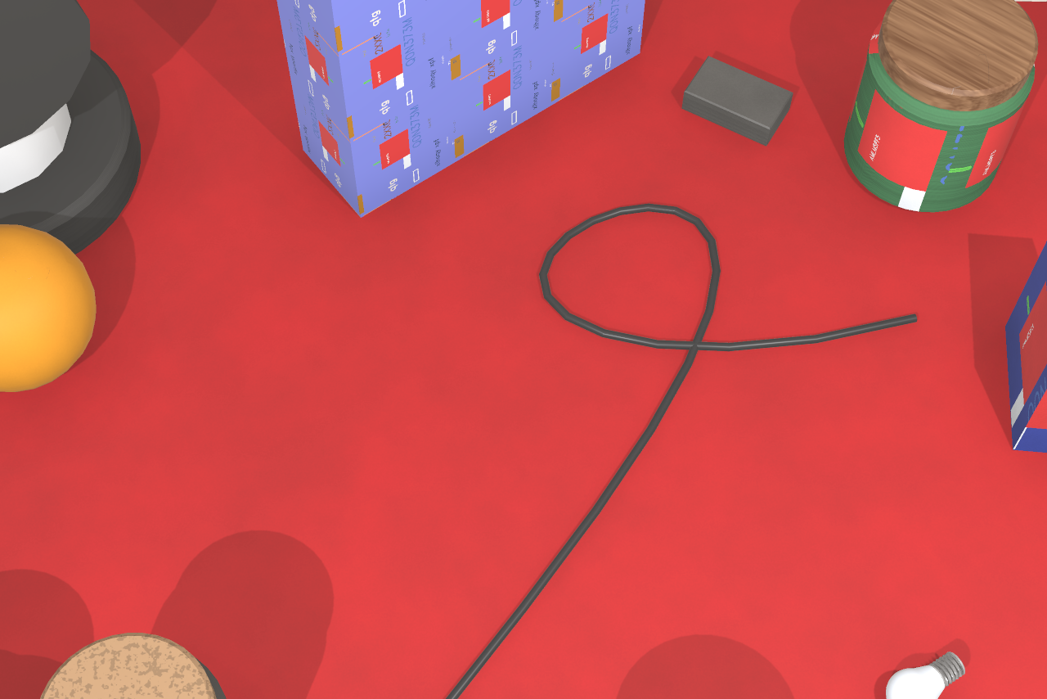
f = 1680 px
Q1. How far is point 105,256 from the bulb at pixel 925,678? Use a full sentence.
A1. Point 105,256 and the bulb at pixel 925,678 sit about 445 millimeters from each other.

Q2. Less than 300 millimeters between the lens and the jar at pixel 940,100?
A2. no

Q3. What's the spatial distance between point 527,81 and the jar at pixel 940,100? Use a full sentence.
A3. The vector from point 527,81 to the jar at pixel 940,100 has a length of 209 millimeters.

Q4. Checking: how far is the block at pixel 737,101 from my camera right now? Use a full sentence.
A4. Looking through the camera, the block at pixel 737,101 is about 880 millimeters away.

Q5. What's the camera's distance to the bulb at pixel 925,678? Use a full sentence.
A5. The bulb at pixel 925,678 has a depth from the camera of 717 millimeters.

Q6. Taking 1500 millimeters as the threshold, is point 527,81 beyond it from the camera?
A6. no

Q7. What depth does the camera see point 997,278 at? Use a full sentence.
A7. Along the camera's viewing axis, point 997,278 is 844 millimeters out.

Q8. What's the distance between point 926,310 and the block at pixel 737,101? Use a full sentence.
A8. The distance from point 926,310 to the block at pixel 737,101 is 149 millimeters.

